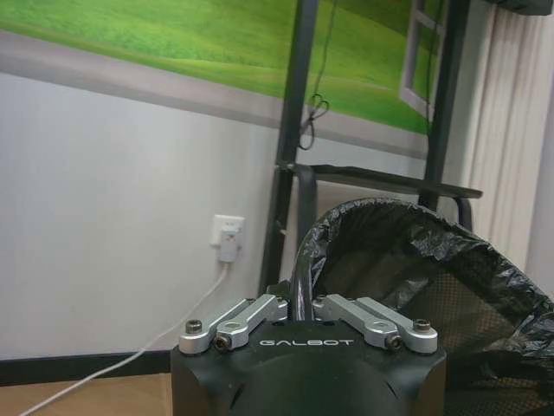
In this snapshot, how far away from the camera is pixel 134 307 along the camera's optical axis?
85.8 centimetres

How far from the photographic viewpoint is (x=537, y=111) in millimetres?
1150

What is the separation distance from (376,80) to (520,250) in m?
0.785

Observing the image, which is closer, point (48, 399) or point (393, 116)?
point (48, 399)

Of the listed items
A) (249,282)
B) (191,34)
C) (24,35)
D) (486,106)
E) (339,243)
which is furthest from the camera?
(486,106)

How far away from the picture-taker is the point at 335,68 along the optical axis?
1004mm

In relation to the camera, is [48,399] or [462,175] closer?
[48,399]

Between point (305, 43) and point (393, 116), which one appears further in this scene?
point (393, 116)

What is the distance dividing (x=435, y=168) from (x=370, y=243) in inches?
35.03

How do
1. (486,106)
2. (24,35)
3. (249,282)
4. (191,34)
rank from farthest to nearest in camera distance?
(486,106), (249,282), (191,34), (24,35)

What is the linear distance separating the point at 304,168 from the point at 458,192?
0.437 metres

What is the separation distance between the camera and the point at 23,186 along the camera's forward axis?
74.0cm

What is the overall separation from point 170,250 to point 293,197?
13.93 inches

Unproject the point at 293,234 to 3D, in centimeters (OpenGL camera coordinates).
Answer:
(4.6, -6.5, -99.3)

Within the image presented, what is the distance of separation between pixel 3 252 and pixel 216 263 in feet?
1.565

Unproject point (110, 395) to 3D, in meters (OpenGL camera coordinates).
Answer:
(-0.390, -0.427, -0.781)

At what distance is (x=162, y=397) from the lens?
799mm

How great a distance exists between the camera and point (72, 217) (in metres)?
0.784

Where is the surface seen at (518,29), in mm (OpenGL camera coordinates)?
(769, 586, -1081)

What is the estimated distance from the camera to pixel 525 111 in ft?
3.699

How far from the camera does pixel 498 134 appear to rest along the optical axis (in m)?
1.094

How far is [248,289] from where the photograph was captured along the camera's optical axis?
3.185 feet

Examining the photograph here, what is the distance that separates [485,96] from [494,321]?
1039 millimetres
